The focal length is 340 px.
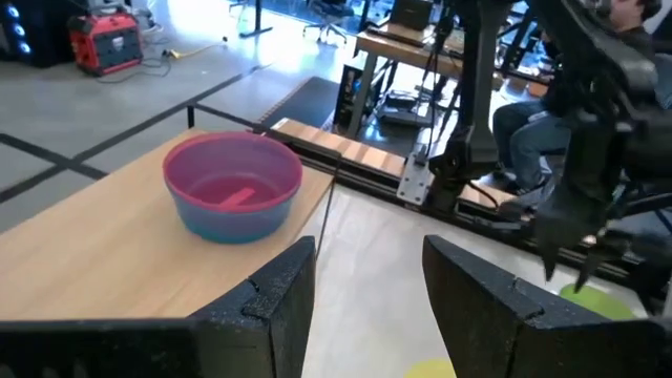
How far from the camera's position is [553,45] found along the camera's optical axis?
435mm

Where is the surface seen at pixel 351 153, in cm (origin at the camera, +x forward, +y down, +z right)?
(76.5, -8.7, 2.7)

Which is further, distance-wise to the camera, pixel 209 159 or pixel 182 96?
pixel 182 96

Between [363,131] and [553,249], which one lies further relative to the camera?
[363,131]

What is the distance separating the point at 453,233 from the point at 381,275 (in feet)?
0.610

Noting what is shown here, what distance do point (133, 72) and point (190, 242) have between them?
10.414 feet

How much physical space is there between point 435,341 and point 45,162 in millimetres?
2113

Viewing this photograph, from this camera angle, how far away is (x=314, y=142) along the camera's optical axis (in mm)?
770

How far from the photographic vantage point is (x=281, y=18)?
4409 mm

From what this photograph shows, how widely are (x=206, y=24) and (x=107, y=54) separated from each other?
1645mm

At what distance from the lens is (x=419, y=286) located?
507mm

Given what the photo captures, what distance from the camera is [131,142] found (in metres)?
2.012

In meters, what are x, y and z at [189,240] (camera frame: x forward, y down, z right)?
(0.293, 0.042, -0.129)

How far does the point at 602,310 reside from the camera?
19.57 inches

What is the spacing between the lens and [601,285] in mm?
586

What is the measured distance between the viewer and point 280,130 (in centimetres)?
77.5

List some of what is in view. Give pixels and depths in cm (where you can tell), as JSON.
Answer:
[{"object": "magenta bowl", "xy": [233, 188], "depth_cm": 34.3}, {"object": "seated person", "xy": [546, 116]}]

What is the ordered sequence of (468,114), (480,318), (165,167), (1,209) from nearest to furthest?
(480,318) → (165,167) → (468,114) → (1,209)
